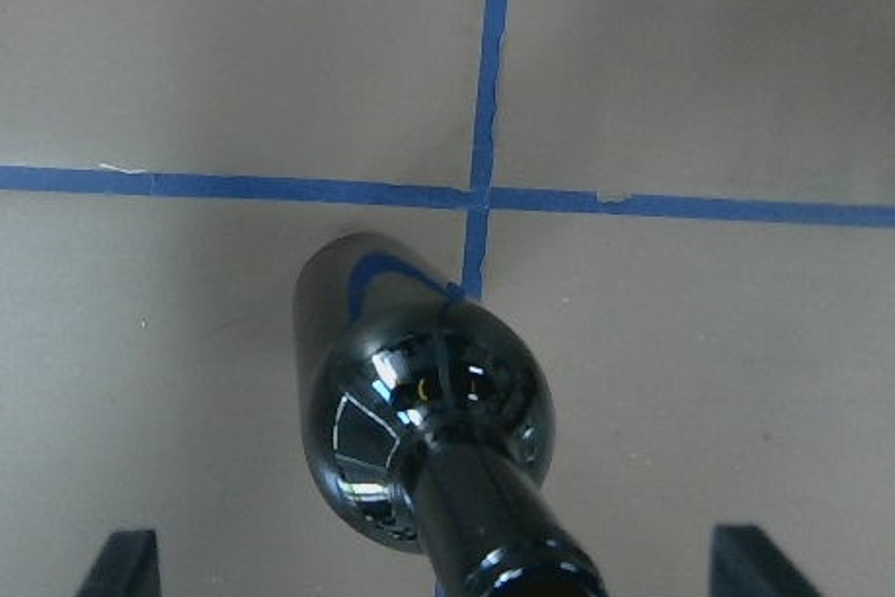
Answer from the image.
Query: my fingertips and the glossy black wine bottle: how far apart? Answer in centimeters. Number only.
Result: 7.6
